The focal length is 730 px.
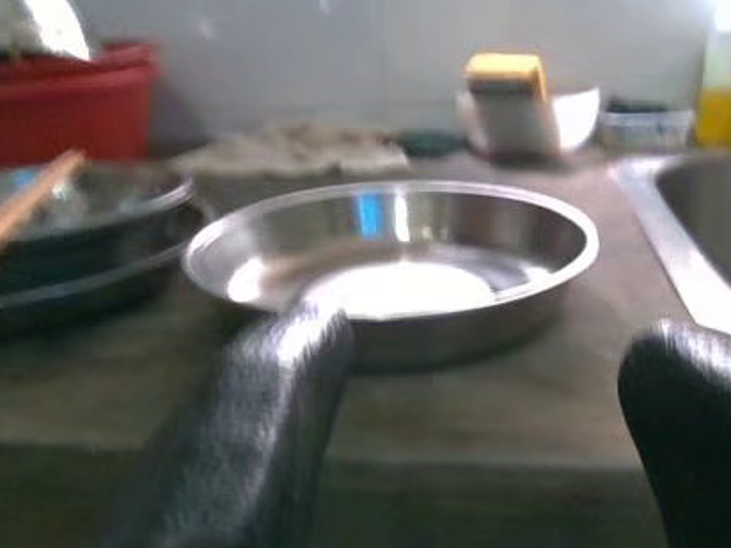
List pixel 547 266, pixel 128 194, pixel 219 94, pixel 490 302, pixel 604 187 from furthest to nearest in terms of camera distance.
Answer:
pixel 219 94 → pixel 604 187 → pixel 128 194 → pixel 547 266 → pixel 490 302

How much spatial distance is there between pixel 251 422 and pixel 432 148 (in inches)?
25.25

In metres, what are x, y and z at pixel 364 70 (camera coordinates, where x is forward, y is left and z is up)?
(0.765, 0.000, 0.216)

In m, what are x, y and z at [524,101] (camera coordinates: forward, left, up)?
(0.617, -0.139, 0.151)

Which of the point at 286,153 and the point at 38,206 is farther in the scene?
the point at 286,153

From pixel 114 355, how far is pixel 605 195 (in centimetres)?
36.2

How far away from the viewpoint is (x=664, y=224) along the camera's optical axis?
1.450 ft

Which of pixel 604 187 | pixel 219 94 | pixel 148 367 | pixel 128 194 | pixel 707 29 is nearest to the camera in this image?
pixel 148 367

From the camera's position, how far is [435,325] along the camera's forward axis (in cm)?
26.3

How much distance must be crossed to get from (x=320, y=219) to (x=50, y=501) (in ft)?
0.642

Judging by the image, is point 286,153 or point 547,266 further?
point 286,153

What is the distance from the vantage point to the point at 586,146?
26.70 inches

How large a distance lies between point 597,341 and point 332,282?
139 mm

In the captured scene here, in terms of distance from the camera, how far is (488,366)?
286 mm

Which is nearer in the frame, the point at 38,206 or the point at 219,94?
the point at 38,206

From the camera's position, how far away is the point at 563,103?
613mm

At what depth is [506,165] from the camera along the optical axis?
0.625 metres

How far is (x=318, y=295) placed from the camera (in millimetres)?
360

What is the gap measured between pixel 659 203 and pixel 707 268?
0.135 metres

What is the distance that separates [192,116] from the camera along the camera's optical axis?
82.2cm

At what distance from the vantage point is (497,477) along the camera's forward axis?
22.7 centimetres

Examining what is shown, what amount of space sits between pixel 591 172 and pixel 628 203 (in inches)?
3.89

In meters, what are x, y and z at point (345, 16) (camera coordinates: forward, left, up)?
(0.754, 0.020, 0.268)
